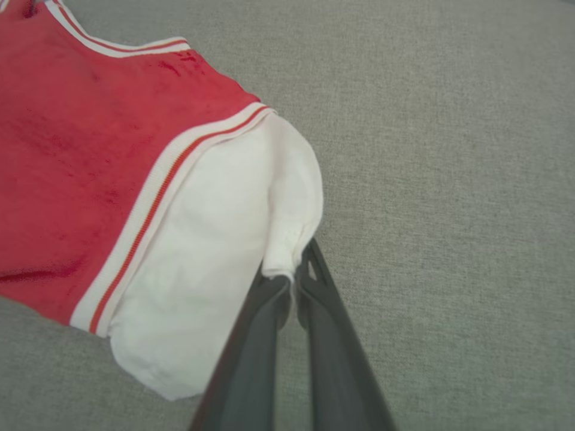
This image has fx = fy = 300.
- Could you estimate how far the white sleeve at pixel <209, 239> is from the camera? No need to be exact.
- 5 inches
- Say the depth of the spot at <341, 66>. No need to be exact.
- 8 inches
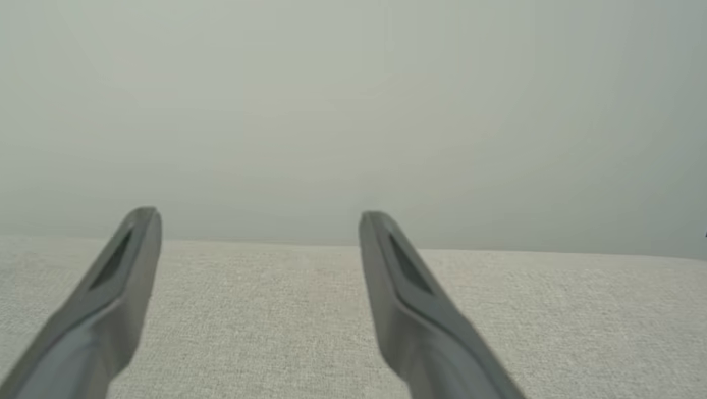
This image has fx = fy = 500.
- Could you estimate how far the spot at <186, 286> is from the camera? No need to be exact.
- 16 inches
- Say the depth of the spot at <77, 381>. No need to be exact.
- 3 inches
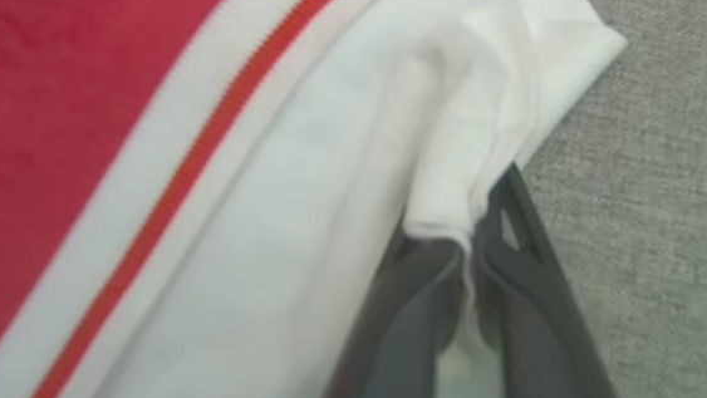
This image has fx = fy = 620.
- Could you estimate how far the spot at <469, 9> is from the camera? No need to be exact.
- 4 inches
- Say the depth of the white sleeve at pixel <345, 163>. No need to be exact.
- 4 inches
